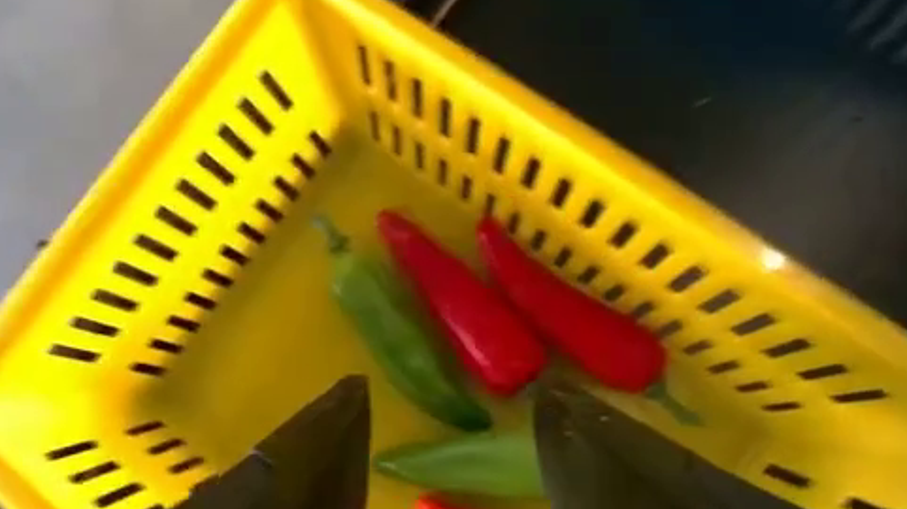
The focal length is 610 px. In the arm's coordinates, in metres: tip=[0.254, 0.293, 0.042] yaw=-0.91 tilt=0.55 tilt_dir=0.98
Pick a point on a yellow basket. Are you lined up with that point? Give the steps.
Yellow basket: at (155, 315)
Spot straight below the gripper: (476, 406)
Offset right in the image ≈ -0.073 m
Offset up in the image ≈ 0.021 m
Image right, in the arm's axes = (cos(yaw), sin(yaw)) = (cos(-0.91), sin(-0.91)) = (0.614, -0.790)
Image up, in the arm's axes = (-sin(yaw), cos(yaw)) = (0.790, 0.614)
Move = offset right * image right + offset up * image up = -0.073 * (0.614, -0.790) + 0.021 * (0.790, 0.614) = (-0.028, 0.071) m
Target = tip + move = (0.254, 0.293) + (-0.028, 0.071) = (0.226, 0.364) m
Distance to move = sqrt((-0.028)^2 + 0.071^2) = 0.076 m
Lined up (within 0.02 m)? 0.076 >= 0.02, so no
